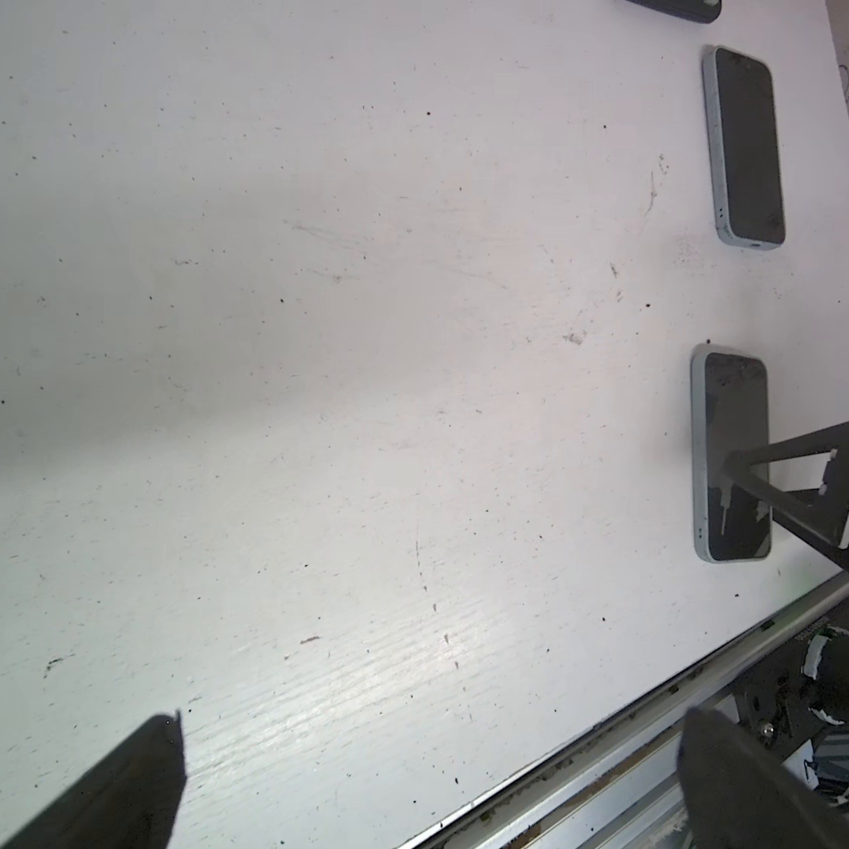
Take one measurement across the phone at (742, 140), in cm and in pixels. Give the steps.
Physical span ≈ 15.4 cm
Edges: (734, 51), (752, 247)
Span in pixels = √((752 - 734)² + (247 - 51)²) = 197 px
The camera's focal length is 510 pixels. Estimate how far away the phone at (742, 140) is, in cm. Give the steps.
Distance from the camera = focal length × physical span / span in pixels = 510 × 15.4 / 197 = 39.9 cm
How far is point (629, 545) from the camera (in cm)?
35.6
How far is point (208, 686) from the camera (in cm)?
24.3
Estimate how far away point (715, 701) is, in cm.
37.6
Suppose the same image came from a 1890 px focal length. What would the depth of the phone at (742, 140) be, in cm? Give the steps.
Distance from the camera = focal length × physical span / span in pixels = 1890 × 15.4 / 197 = 147.7 cm
